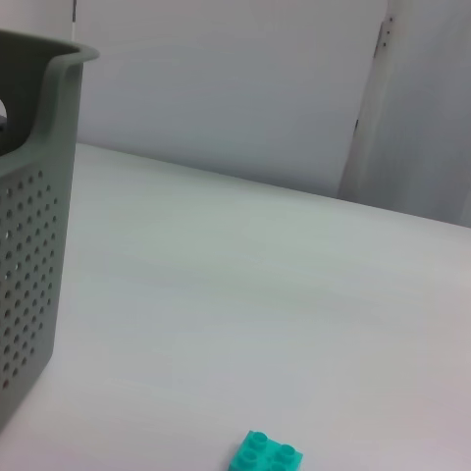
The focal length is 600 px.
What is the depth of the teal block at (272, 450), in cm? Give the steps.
Physical span: about 3.3 cm
Edge pixels: (235, 450), (296, 450)
Apparent span = 296 - 235 = 61 px
Depth = focal length * physical span / apparent span = 600 * 3.3 / 61 = 32.5 cm
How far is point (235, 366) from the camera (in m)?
0.405
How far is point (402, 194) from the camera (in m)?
0.817
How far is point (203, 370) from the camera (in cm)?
39.7
